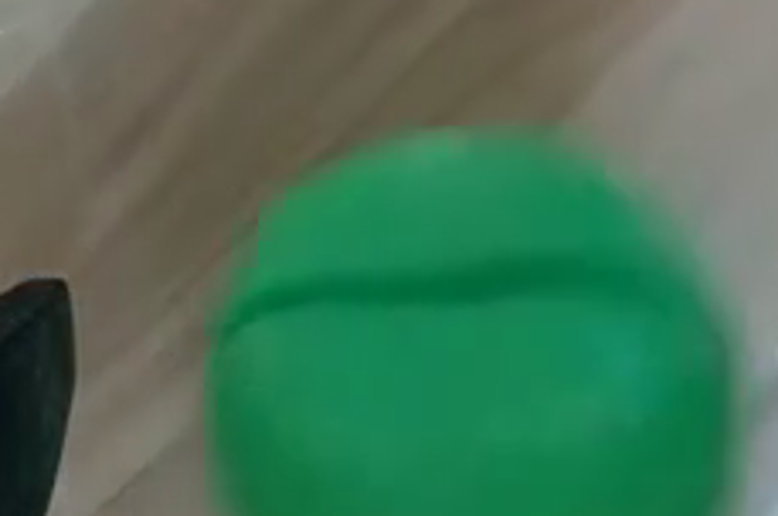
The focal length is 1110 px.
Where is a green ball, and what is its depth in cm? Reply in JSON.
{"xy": [473, 358], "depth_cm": 8.4}
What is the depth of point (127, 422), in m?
0.126
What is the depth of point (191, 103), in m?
0.118
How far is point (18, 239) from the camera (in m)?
0.119
